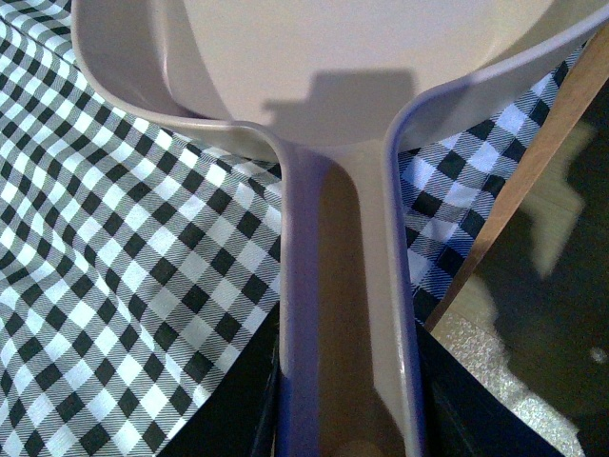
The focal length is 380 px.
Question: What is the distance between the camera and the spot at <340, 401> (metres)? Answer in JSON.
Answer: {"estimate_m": 0.086}

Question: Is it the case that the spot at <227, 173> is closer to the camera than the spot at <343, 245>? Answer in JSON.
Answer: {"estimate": false}

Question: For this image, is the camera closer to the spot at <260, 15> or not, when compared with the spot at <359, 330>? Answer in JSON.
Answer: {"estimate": false}

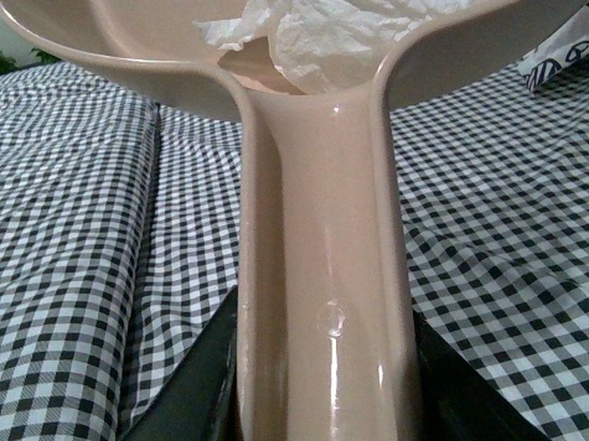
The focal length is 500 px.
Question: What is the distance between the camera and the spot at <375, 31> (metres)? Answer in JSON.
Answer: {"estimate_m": 0.140}

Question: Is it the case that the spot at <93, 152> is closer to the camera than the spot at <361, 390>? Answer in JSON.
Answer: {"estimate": false}

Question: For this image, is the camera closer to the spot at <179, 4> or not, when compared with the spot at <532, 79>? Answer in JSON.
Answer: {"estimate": true}

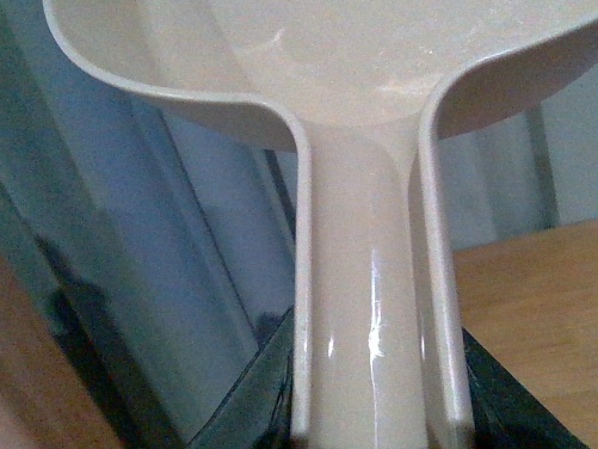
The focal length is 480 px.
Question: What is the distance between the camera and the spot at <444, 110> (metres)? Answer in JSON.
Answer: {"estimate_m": 0.096}

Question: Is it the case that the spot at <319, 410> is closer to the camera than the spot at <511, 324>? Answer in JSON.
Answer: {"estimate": true}

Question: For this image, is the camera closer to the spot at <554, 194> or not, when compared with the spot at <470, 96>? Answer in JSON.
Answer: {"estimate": false}

